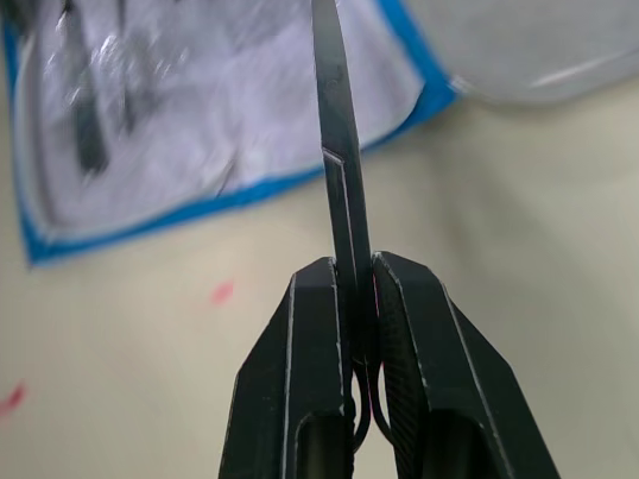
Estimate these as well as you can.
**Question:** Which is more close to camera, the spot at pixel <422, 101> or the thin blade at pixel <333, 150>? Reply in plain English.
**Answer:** Between the spot at pixel <422, 101> and the thin blade at pixel <333, 150>, the one that comes first in depth is the thin blade at pixel <333, 150>.

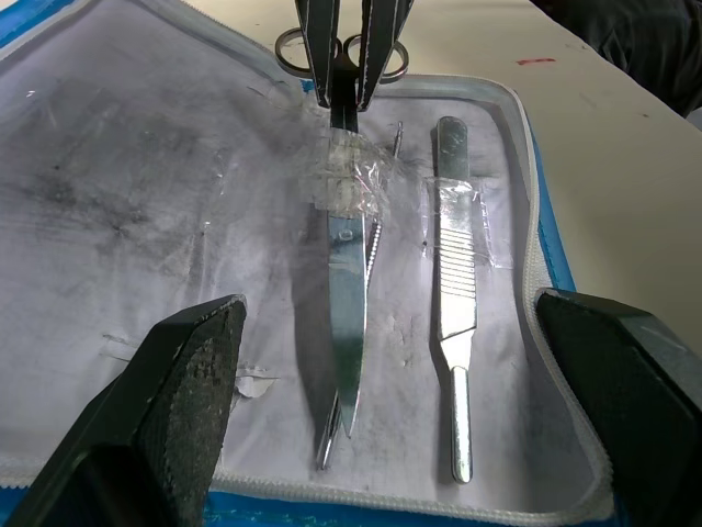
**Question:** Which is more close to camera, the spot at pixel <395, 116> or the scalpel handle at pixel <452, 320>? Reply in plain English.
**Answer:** Between the spot at pixel <395, 116> and the scalpel handle at pixel <452, 320>, the one that comes first in depth is the scalpel handle at pixel <452, 320>.

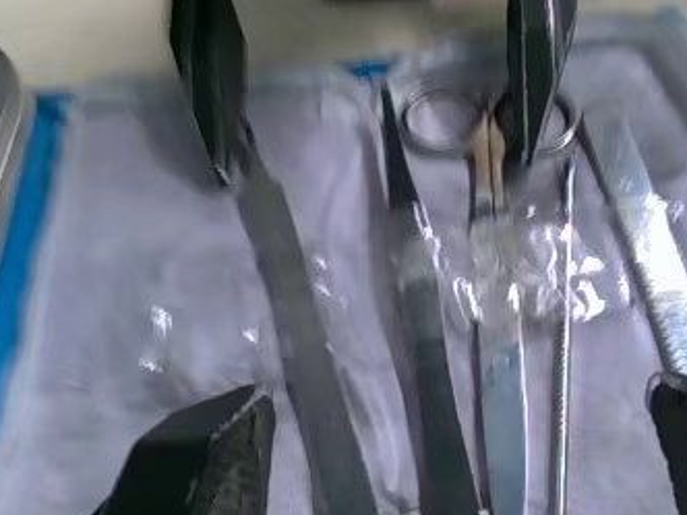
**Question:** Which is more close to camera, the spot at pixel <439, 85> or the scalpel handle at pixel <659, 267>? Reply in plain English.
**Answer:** Between the spot at pixel <439, 85> and the scalpel handle at pixel <659, 267>, the one that comes first in depth is the scalpel handle at pixel <659, 267>.

